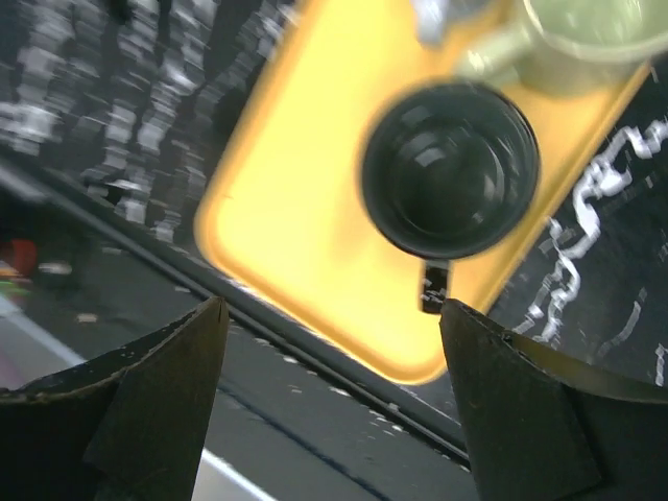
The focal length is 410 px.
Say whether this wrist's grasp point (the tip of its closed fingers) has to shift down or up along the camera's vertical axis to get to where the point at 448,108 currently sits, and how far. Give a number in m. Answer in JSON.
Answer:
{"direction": "up", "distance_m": 0.097}

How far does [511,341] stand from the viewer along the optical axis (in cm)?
10.0

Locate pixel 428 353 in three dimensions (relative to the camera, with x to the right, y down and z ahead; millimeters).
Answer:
(67, 73, 302)

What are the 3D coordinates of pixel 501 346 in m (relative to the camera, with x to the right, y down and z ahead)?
(0.039, 0.022, 0.097)

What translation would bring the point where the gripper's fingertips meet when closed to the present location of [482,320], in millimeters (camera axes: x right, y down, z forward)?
(43, -1, -33)

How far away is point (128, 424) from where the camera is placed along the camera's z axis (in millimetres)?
79

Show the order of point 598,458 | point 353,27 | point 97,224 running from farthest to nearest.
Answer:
point 97,224 → point 353,27 → point 598,458

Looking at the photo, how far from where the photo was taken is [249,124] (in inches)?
12.62

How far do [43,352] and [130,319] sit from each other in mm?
114

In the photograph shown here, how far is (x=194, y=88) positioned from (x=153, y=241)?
5.32 inches

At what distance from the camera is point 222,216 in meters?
0.33

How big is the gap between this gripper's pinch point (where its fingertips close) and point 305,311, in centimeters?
17.7

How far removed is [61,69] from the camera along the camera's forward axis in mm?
366

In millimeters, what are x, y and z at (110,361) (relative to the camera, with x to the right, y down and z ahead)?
(-50, 23, 89)

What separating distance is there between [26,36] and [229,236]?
27.4cm

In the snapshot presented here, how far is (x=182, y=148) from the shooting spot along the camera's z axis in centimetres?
34.2

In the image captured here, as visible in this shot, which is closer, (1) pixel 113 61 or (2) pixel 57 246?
(1) pixel 113 61

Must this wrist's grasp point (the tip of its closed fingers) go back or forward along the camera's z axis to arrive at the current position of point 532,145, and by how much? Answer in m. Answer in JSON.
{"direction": "forward", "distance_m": 0.044}

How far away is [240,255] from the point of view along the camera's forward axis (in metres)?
0.33

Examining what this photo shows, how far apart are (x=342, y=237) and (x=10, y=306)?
351mm

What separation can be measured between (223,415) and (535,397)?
0.33 metres

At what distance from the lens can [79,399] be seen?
0.212 feet

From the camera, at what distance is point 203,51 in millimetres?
328

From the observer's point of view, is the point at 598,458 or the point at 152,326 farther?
the point at 152,326

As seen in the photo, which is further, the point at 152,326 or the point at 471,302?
the point at 152,326

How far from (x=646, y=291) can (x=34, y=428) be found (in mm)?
320

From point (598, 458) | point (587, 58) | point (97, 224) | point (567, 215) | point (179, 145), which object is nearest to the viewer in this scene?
point (598, 458)
